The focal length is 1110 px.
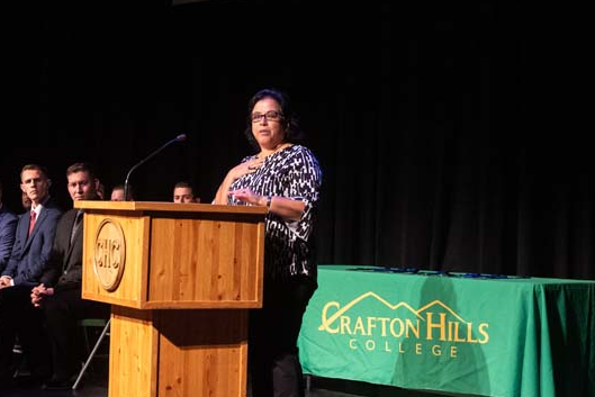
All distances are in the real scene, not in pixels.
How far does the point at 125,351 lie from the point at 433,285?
2.06 metres

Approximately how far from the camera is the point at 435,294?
5969 millimetres

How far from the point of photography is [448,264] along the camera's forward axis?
24.1 feet

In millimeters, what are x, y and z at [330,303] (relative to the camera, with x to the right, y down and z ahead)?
(180, 590, 6421)

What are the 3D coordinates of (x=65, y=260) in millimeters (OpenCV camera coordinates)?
(-1429, 384, 6824)

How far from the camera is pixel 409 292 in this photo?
238 inches

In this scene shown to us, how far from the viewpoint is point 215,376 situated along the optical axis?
4383 mm

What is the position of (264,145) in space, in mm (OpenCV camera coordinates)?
(-135, -218, 4596)

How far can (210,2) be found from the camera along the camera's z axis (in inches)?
325

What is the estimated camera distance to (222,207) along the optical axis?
4.26 m

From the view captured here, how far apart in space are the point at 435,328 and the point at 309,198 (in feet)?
5.76

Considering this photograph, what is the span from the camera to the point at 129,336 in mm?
4449

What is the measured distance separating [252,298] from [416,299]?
182 cm

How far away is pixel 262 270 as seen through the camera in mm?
4438

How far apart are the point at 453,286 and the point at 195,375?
200cm

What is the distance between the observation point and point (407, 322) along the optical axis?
6059 mm
